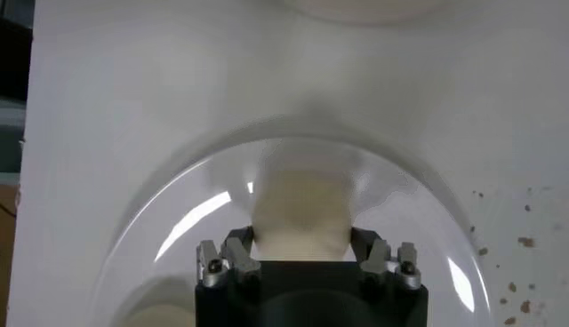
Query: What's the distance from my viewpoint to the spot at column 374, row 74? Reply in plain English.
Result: Measured from the camera, the spot at column 374, row 74 is 26.6 centimeters away.
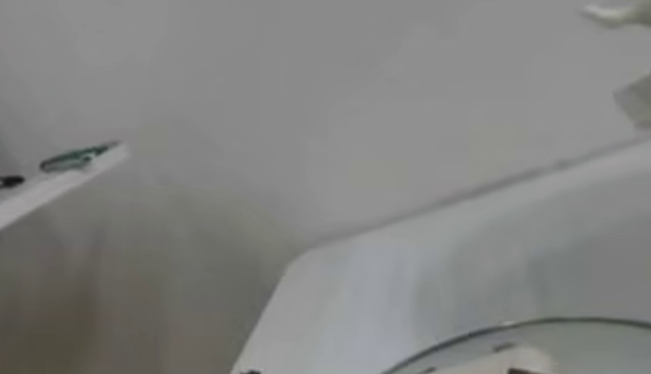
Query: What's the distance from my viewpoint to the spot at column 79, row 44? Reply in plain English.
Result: Measured from the camera, the spot at column 79, row 44 is 78.8 centimeters away.
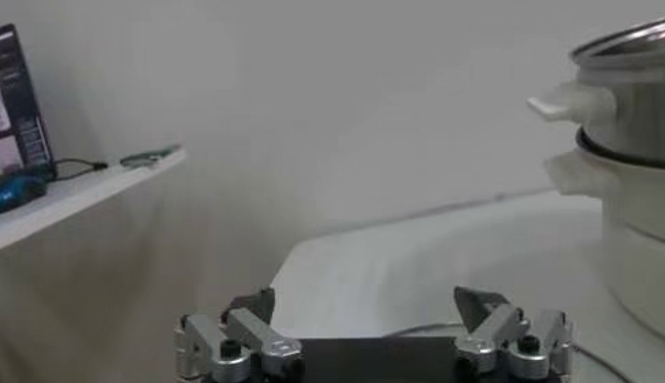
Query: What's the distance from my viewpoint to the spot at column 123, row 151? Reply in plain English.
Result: Measured from the camera, the spot at column 123, row 151 is 83.0 centimeters away.
